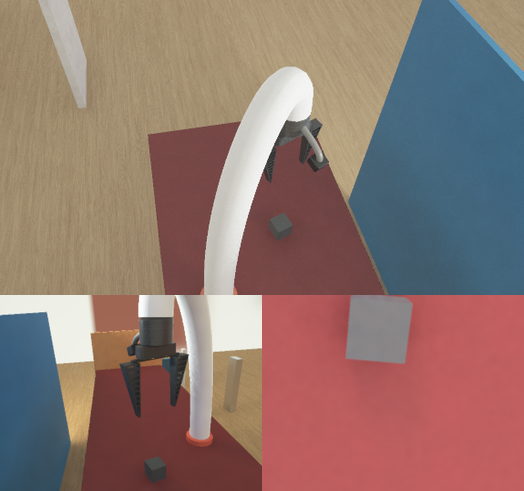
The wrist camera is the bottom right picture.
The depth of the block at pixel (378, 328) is 29.8 centimetres.
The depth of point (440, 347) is 35.3 centimetres.
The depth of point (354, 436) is 37.3 centimetres.
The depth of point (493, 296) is 34.3 centimetres.
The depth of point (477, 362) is 36.0 centimetres.
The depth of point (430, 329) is 34.7 centimetres.
